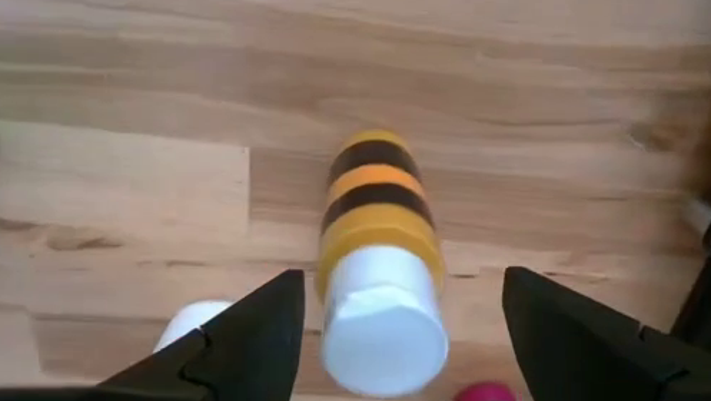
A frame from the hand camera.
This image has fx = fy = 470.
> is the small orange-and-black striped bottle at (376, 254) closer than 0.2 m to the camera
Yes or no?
Yes.
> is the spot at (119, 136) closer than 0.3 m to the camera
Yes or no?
Yes.
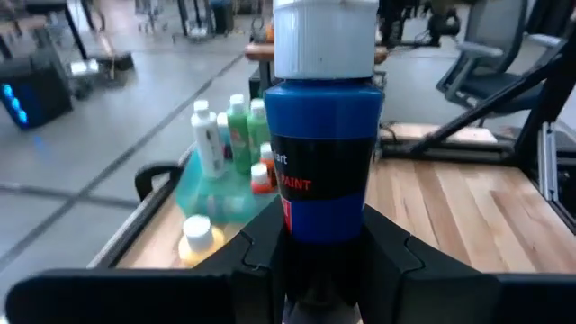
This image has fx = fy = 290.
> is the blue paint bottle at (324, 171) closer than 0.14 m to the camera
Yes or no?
Yes.
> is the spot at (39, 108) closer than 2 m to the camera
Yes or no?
No.
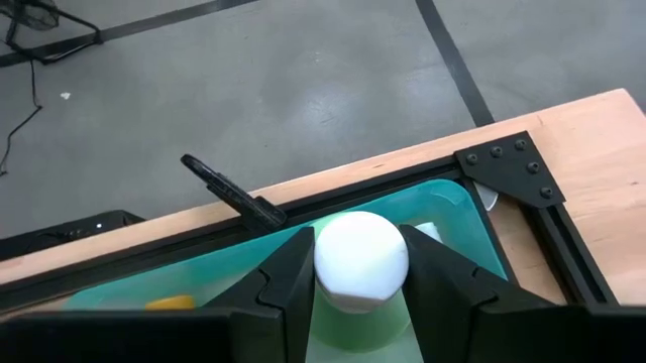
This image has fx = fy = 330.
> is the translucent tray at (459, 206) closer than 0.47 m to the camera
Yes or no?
Yes.
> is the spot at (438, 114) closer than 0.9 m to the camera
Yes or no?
No.
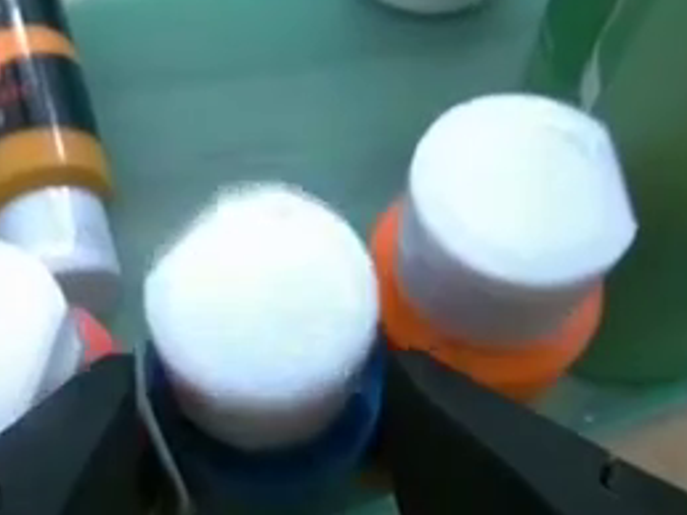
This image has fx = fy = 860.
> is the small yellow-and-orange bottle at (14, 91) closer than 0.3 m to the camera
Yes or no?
Yes.
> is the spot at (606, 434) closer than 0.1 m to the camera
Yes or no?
No.
